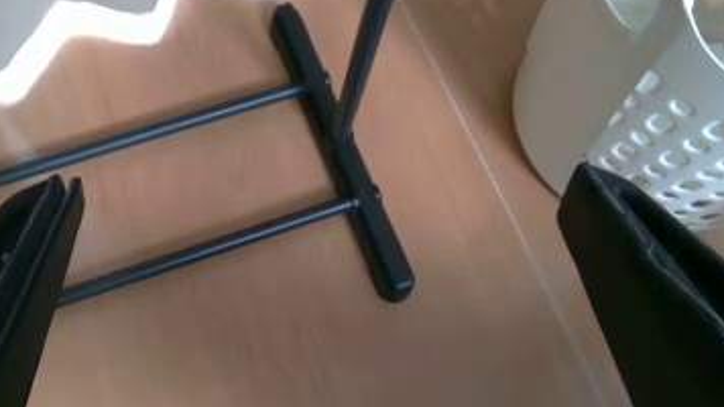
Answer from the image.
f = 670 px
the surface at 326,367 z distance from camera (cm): 73.6
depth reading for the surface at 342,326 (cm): 75.7
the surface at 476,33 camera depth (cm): 94.8
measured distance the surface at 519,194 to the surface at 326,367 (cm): 32.3
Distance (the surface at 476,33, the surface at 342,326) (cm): 45.2
